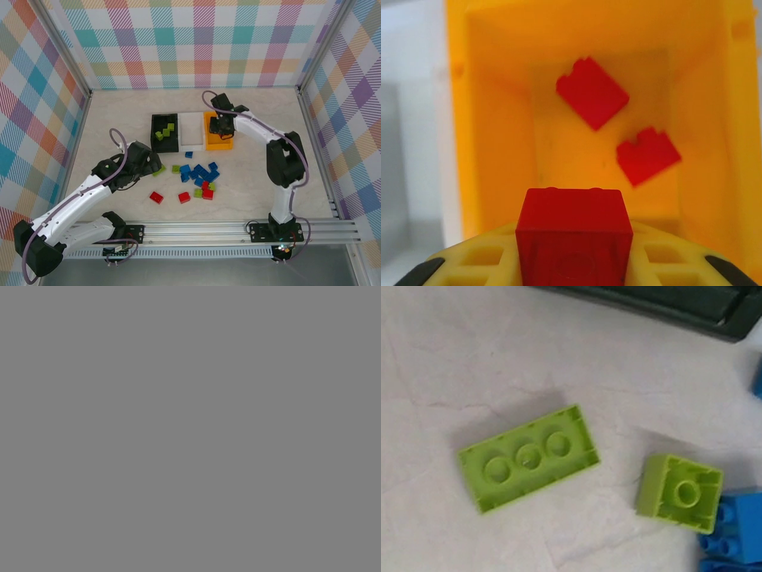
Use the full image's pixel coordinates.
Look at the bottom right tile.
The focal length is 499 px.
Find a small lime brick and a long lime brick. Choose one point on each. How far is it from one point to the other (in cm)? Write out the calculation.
Small lime brick: at (680, 491), depth ~ 24.5 cm
Long lime brick: at (527, 458), depth ~ 23.9 cm
Offset across the image ~ 7.8 cm
Depth offset = 24.5 - 23.9 = 0.6 cm
Distance = sqrt(offset across the image**2 + depth offset**2) = sqrt(7.8**2 + 0.6**2) = 7.8 cm
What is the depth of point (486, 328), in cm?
25.0
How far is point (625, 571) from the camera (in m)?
0.25
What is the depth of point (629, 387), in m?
0.26
